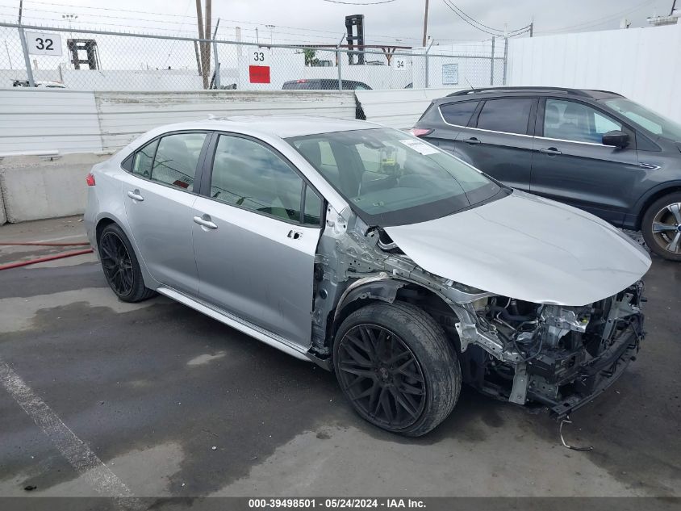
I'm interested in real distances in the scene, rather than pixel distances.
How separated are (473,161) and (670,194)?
2231 mm

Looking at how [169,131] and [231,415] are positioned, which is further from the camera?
[169,131]

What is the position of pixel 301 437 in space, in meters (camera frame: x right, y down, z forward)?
(-0.22, 1.02, 3.22)

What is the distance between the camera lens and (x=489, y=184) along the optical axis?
13.8 feet

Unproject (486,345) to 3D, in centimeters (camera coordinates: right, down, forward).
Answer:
(71, 44, 281)

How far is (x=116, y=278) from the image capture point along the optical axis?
5228 mm

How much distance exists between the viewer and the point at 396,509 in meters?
2.66

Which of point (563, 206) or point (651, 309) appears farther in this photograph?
point (651, 309)

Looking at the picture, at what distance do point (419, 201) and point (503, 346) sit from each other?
1193 mm

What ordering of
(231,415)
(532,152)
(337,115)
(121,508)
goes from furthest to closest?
(337,115) → (532,152) → (231,415) → (121,508)

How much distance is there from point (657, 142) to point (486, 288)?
4.47 m

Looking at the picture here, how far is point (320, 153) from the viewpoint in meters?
3.75

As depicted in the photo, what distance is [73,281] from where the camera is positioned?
5.94 meters

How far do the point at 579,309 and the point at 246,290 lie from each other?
2.05 meters

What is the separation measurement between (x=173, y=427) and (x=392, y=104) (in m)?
12.2

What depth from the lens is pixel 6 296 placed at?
551cm

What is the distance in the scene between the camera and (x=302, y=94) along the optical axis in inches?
496

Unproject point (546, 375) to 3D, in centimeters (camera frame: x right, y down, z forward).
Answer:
(99, 58, 274)

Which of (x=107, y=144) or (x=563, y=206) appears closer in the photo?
(x=563, y=206)

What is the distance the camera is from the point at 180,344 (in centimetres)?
443

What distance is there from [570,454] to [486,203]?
1.63 meters

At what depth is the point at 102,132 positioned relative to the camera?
9.60m

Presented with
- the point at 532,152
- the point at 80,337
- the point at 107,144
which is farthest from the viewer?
the point at 107,144
